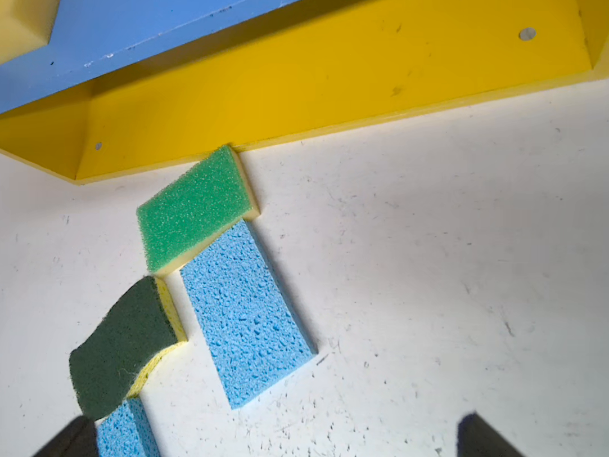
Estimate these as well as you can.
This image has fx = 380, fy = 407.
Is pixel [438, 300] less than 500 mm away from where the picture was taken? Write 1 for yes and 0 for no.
1

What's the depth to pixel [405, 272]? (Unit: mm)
Approximately 271 mm.

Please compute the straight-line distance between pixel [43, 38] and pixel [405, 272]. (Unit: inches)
Approximately 12.2 in.

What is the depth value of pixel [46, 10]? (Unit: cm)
Approximately 26.9 cm.

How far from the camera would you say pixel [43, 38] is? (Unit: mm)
Approximately 267 mm.

